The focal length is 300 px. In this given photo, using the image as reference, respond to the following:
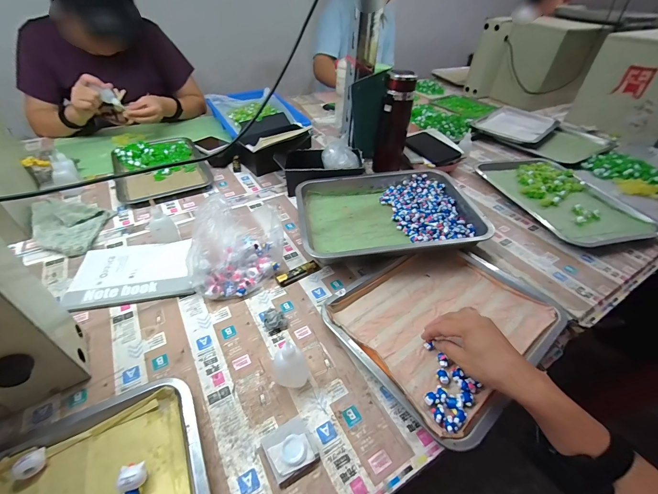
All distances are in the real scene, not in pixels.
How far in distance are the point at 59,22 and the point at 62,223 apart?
0.56 meters

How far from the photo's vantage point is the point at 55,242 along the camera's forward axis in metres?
0.54

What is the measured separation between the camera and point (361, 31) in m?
0.60

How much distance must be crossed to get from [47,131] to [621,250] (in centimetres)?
144.5

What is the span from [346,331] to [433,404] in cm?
13.9

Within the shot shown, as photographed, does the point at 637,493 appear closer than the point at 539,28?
Yes

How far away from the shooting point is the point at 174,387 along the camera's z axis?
1.202 feet

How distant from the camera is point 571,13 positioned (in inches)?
37.87

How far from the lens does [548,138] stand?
0.95 metres

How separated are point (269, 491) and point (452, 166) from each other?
0.77m

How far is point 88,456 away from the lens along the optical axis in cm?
32.4

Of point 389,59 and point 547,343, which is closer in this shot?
point 547,343

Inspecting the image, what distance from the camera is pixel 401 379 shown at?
1.323 feet

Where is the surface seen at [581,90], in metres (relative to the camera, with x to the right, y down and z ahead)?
(0.782, -0.484, 0.936)

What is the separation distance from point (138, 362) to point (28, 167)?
23.21 inches

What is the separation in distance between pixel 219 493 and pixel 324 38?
54.56 inches

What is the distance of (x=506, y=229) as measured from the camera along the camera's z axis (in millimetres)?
610

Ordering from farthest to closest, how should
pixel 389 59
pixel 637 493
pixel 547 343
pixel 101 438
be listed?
pixel 389 59 > pixel 547 343 > pixel 101 438 > pixel 637 493

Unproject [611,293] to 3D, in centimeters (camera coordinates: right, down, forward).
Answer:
(46.1, 7.5, 49.3)

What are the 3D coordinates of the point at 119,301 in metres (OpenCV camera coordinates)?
(-0.332, 0.086, 0.478)

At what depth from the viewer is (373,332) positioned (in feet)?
1.49

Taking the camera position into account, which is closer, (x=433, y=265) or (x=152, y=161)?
(x=433, y=265)

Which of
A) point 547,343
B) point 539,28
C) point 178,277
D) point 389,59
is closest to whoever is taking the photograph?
point 547,343
